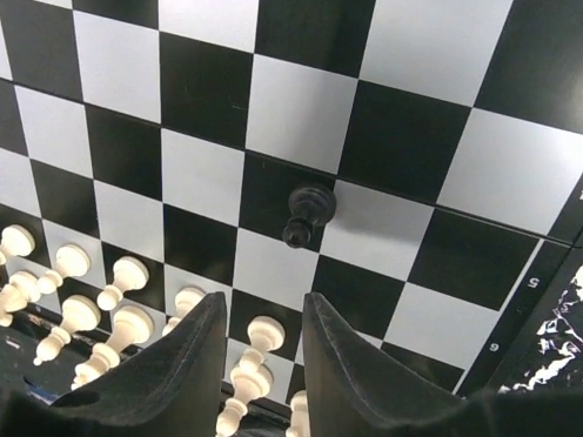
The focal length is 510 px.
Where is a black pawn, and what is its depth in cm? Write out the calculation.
Pixel: (310, 197)
Edges: (292, 214), (329, 220)
Size in pixels = √((329 − 292)² + (220 − 214)²) = 37 px
True size ≈ 1.3 cm
Depth = focal length × true size / size in pixels = 510 × 1.3 / 37 = 17.9 cm
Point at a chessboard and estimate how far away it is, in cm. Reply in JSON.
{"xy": [138, 88], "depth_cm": 17.0}
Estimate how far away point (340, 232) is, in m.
0.174
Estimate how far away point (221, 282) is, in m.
0.210
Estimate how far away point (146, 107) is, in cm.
17.3
